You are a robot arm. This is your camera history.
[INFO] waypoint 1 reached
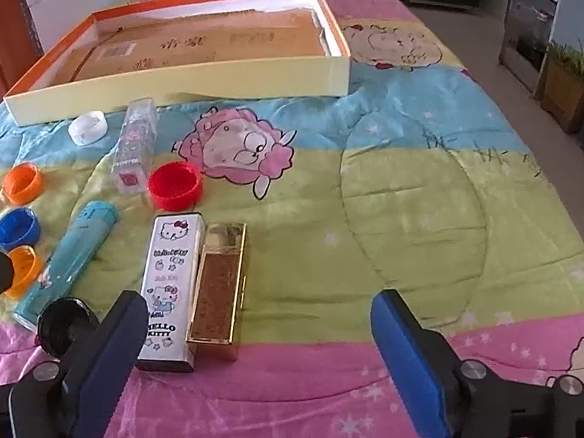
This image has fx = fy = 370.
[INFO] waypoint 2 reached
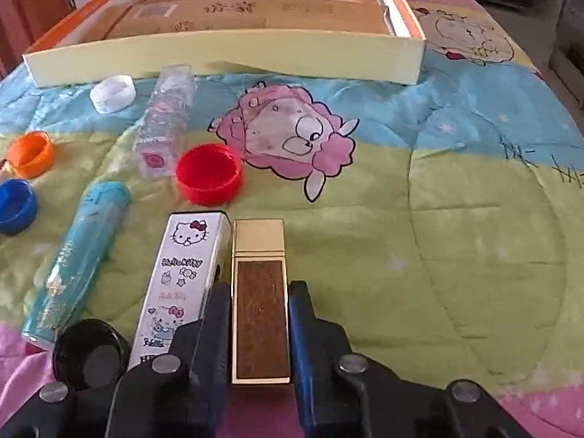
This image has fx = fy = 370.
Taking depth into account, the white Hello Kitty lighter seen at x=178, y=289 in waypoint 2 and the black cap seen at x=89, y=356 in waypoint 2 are 0.05 meters apart.
